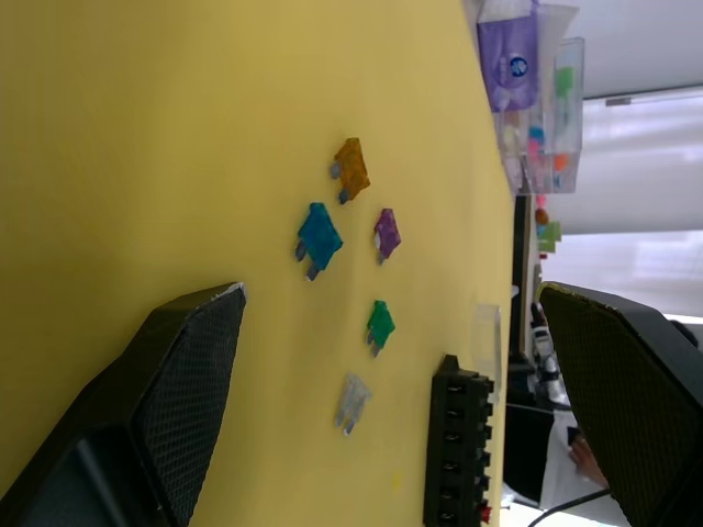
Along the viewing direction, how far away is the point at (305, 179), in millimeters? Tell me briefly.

The point at (305, 179) has a depth from the camera of 127 mm.

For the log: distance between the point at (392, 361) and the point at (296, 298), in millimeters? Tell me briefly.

The distance from the point at (392, 361) to the point at (296, 298) is 92 mm.

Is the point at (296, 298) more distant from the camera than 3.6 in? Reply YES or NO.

YES

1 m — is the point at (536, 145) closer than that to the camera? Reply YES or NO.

YES

